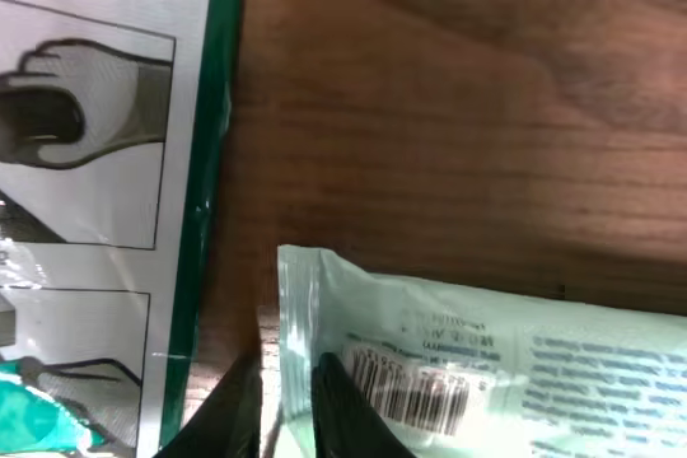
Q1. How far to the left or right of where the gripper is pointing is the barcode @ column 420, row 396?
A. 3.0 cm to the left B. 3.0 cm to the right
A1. B. 3.0 cm to the right

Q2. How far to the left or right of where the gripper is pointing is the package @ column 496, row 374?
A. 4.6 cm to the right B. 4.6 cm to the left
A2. A. 4.6 cm to the right

